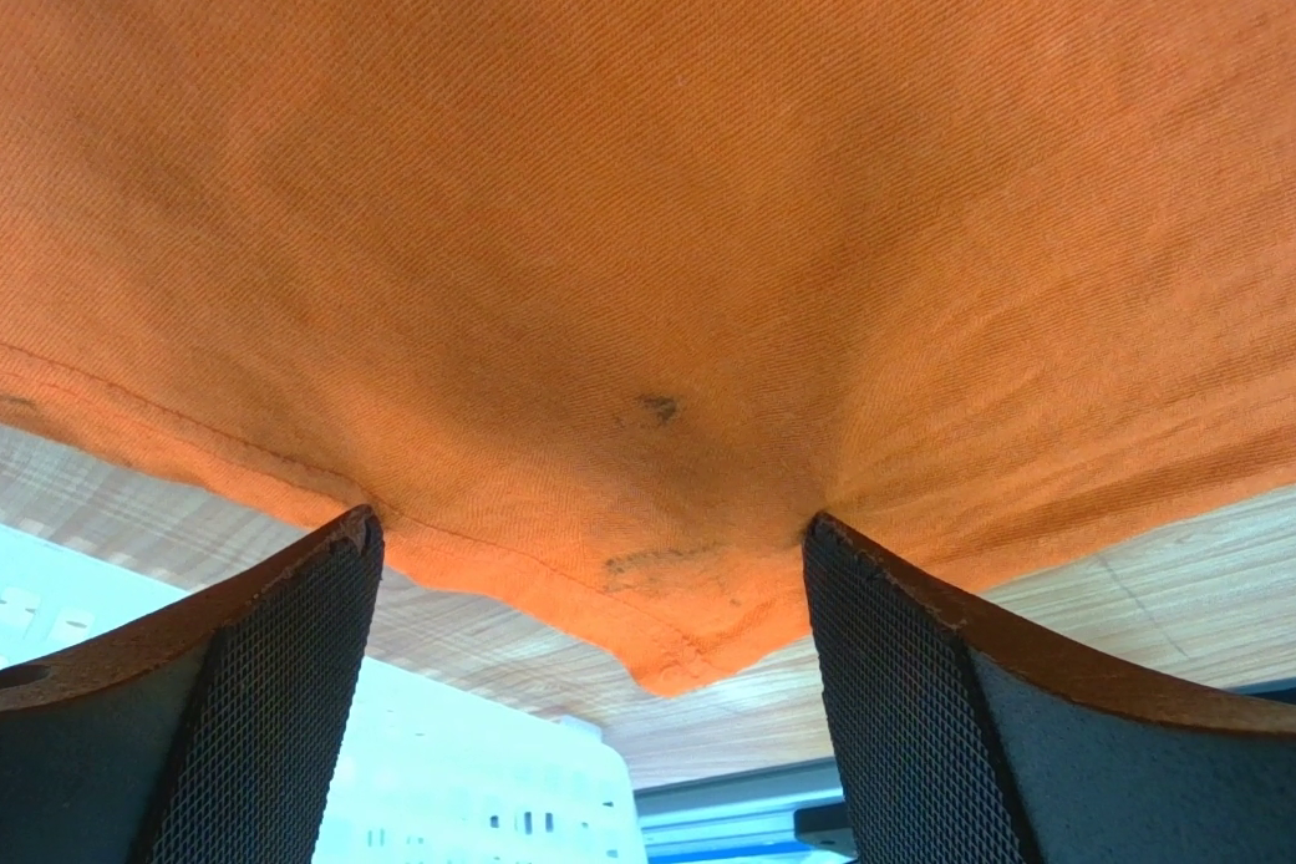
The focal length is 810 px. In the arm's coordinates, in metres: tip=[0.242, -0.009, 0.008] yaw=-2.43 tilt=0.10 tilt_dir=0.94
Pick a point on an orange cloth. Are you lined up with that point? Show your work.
Orange cloth: pixel (613, 264)
Where the gripper would land: (590, 521)
Error right in the image ≈ 0.003 m
Error up in the image ≈ 0.061 m
Image right, in the arm's axes = (cos(yaw), sin(yaw)) = (cos(-2.43), sin(-2.43)) = (-0.757, -0.653)
Image up, in the arm's axes = (-sin(yaw), cos(yaw)) = (0.653, -0.757)
Move = error right × image right + error up × image up = 0.003 × (-0.757, -0.653) + 0.061 × (0.653, -0.757) = (0.038, -0.048) m
New position = tip + move = (0.242, -0.009) + (0.038, -0.048) = (0.280, -0.057) m
Length of the move = √(0.038² + (-0.048)²) = 0.061 m
Lined up (within 0.02 m)? 0.061 ≥ 0.02, so no
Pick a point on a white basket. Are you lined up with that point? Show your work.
White basket: pixel (474, 784)
Where the gripper would land: (590, 521)
Error right in the image ≈ -0.026 m
Error up in the image ≈ -0.088 m
Image right, in the arm's axes = (cos(yaw), sin(yaw)) = (cos(-2.43), sin(-2.43)) = (-0.757, -0.653)
Image up, in the arm's axes = (-sin(yaw), cos(yaw)) = (0.653, -0.757)
Move = error right × image right + error up × image up = -0.026 × (-0.757, -0.653) + (-0.088) × (0.653, -0.757) = (-0.038, 0.084) m
New position = tip + move = (0.242, -0.009) + (-0.038, 0.084) = (0.204, 0.075) m
Length of the move = √((-0.038)² + 0.084²) = 0.092 m
Lined up (within 0.02 m)? 0.092 ≥ 0.02, so no
